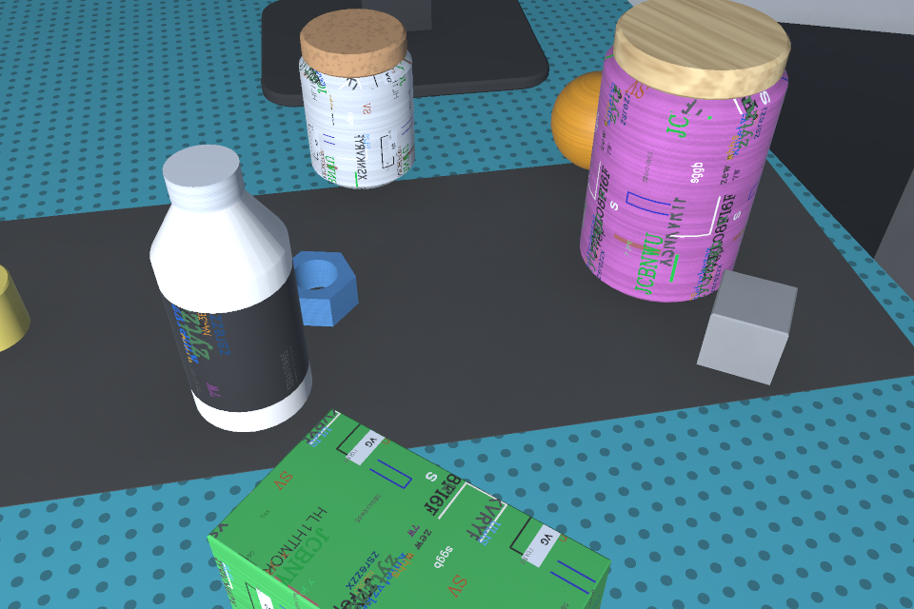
The range from the camera to the jar at (681, 144) is 405 mm.
Comparing point (486, 552) with the block at (748, 326), the nearer to the camera is point (486, 552).
The camera is separated from the bottle at (230, 294) by 354 mm.
